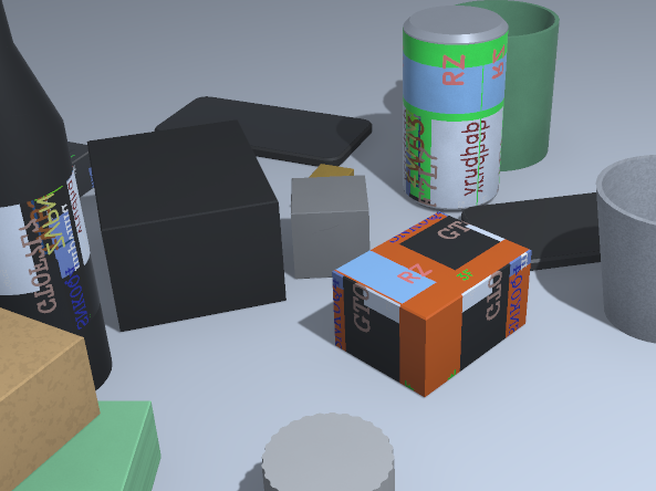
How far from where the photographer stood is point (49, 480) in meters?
0.389

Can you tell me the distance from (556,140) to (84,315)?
15.93 inches

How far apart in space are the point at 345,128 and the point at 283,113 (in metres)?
0.060

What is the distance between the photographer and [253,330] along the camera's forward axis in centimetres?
53.2

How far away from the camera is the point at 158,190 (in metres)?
0.536

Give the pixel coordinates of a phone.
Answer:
[280, 129]

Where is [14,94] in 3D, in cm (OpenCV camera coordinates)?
(-13.3, -6.4, 41.3)

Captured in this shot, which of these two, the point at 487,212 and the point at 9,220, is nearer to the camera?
the point at 9,220

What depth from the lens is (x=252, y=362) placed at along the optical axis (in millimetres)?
507

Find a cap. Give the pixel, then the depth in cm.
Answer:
(329,484), 38.6 cm

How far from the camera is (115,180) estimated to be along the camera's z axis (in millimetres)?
549

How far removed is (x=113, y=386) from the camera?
0.495 meters

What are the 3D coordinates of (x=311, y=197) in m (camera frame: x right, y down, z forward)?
(-0.010, -0.028, 0.567)

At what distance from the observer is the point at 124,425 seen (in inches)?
16.37

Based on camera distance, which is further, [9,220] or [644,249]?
[644,249]

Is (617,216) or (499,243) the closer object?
(617,216)

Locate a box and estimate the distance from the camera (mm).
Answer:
[430,301], 463 mm

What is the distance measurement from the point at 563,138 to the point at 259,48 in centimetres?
33.6

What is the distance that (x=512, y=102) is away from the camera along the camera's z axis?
0.658 meters

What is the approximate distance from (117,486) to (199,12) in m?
0.736
